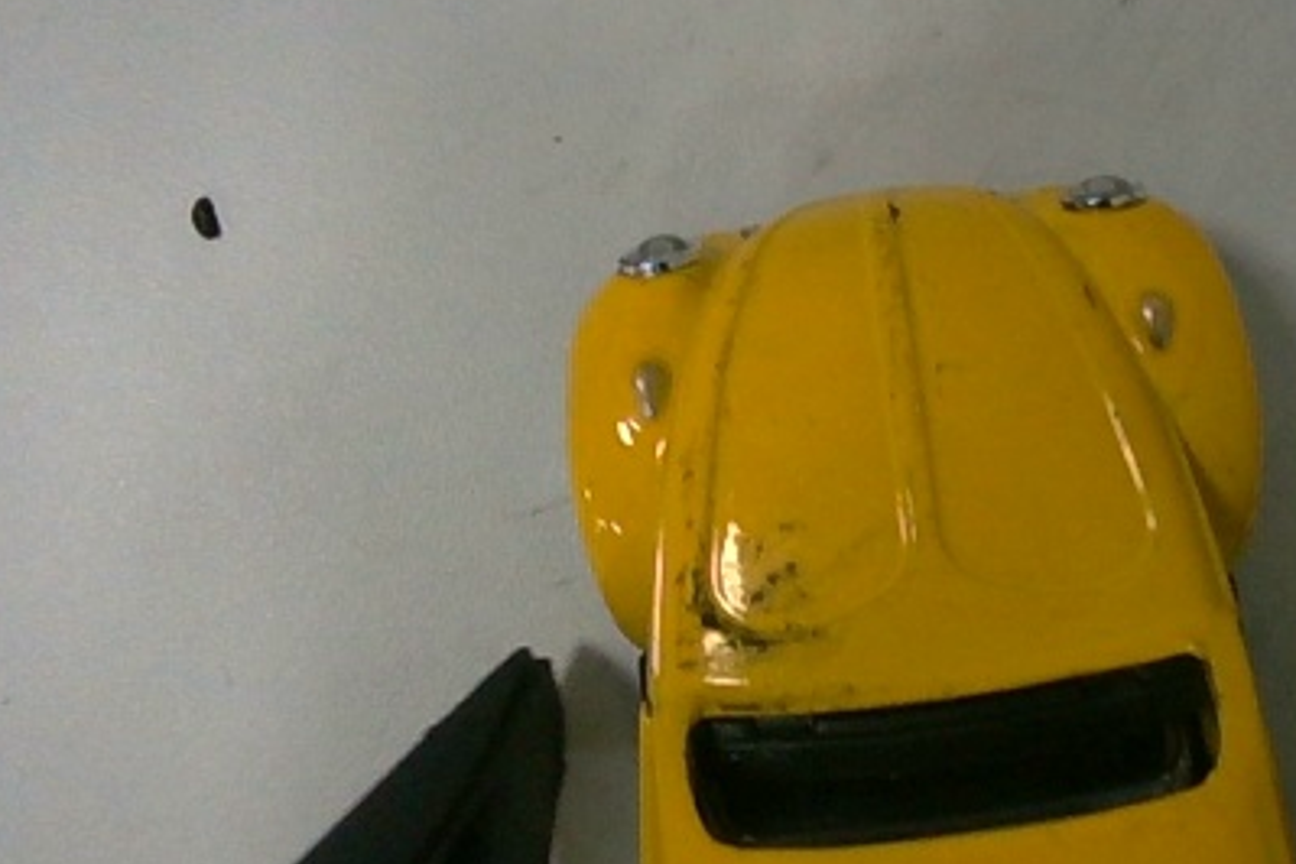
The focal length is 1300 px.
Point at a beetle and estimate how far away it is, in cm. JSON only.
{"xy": [937, 527], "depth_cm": 8.2}
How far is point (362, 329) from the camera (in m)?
0.110
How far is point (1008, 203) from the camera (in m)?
0.093
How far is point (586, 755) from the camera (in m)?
0.106
